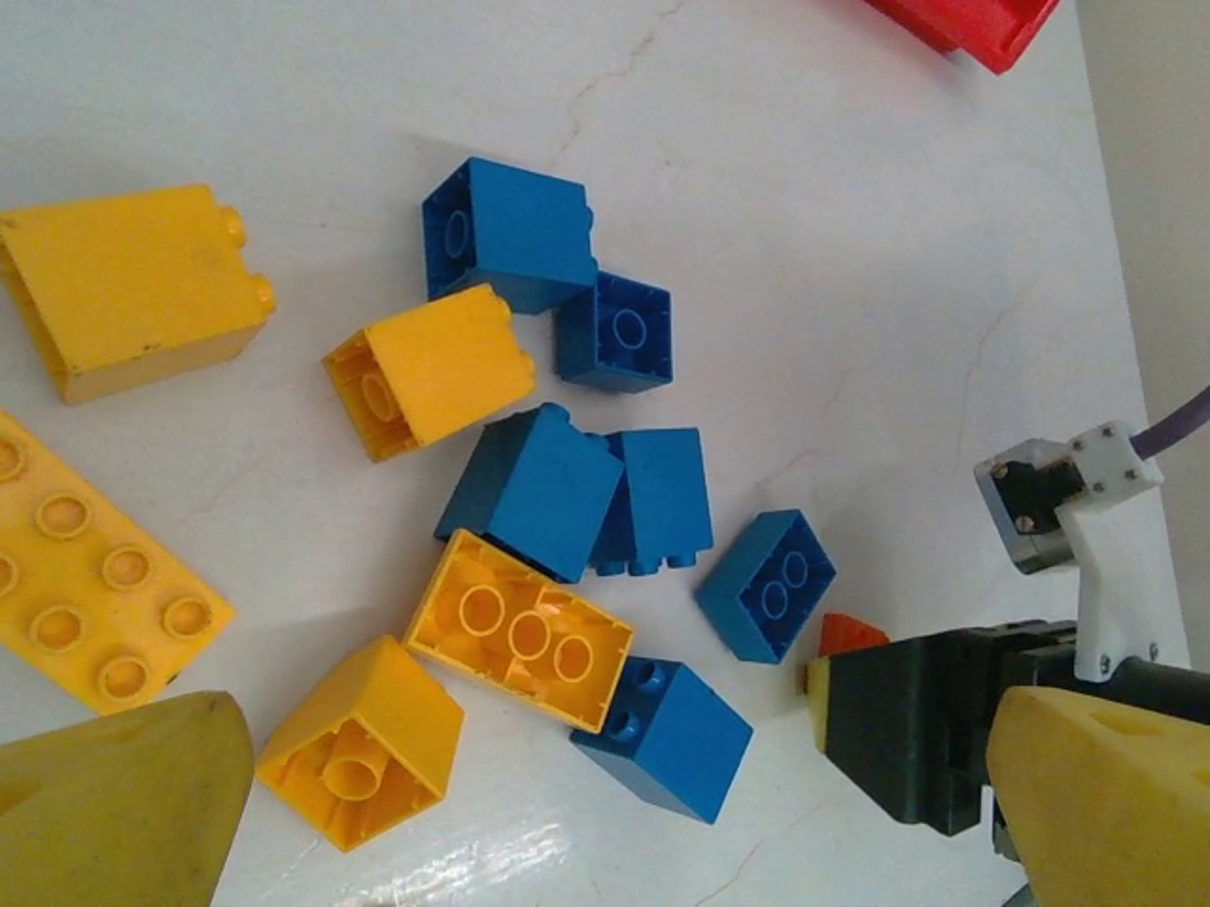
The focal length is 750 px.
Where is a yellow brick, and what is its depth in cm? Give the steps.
Position in the image: (133, 288)
Endpoints: (21, 313), (237, 250)
Size in the image = √((237 − 21)² + (313 − 250)²) = 225 px
True size ≈ 4.7 cm
Depth = focal length × true size ÷ size in the image = 750 × 4.7 ÷ 225 = 15.7 cm
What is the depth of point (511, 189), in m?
0.204
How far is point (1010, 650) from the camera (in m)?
0.224
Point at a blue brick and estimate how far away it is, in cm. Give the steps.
Position in the image: (759, 596)
Endpoints: (726, 643), (810, 531)
Size in the image = √((810 − 726)² + (643 − 531)²) = 140 px
True size ≈ 5.2 cm
Depth = focal length × true size ÷ size in the image = 750 × 5.2 ÷ 140 = 27.9 cm
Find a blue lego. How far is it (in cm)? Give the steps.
Position in the image: (670, 741)
Endpoints: (614, 695), (731, 783)
Size in the image = √((731 − 614)² + (783 − 695)²) = 146 px
True size ≈ 4.5 cm
Depth = focal length × true size ÷ size in the image = 750 × 4.5 ÷ 146 = 23.1 cm
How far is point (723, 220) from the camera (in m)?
0.305
